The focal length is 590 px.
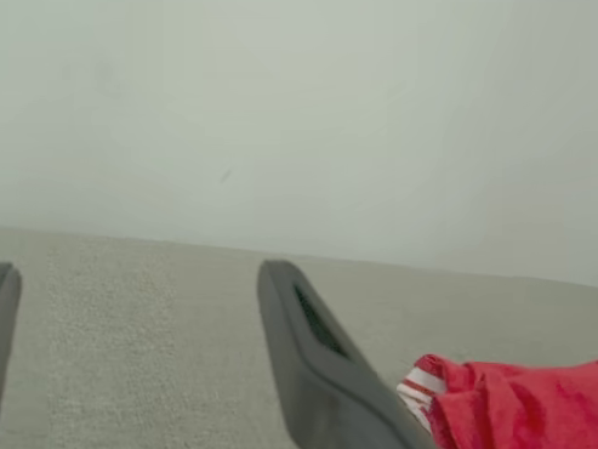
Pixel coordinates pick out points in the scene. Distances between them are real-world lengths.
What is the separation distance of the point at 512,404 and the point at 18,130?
46.9 cm

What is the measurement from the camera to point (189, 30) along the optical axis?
1.904 feet

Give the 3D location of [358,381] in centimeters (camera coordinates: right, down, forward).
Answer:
(0.7, 2.1, 8.3)

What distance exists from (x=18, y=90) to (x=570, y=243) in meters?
0.785

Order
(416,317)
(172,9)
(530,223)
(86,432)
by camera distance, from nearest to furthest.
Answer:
(86,432), (416,317), (172,9), (530,223)

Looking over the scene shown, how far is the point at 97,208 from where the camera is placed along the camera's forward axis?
612 millimetres

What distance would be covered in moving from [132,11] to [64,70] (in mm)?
86

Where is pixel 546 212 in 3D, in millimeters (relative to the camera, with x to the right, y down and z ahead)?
(320, -14, 912)

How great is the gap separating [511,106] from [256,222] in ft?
1.106

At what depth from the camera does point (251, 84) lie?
63.6 centimetres

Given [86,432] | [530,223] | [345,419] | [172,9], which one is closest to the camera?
[345,419]

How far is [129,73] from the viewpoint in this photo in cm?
56.8

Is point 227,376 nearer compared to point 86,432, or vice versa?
point 86,432

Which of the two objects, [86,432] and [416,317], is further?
[416,317]

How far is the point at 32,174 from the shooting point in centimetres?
56.2

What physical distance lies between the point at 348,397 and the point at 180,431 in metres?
0.197

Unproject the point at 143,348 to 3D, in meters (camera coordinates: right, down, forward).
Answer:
(-0.079, 0.066, 0.301)

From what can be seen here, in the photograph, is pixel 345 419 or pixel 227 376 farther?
pixel 227 376

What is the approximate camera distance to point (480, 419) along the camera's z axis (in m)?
0.297

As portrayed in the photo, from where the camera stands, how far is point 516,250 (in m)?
0.921

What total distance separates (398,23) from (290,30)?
0.409ft

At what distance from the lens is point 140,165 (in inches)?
24.18

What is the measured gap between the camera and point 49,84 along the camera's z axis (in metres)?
0.536
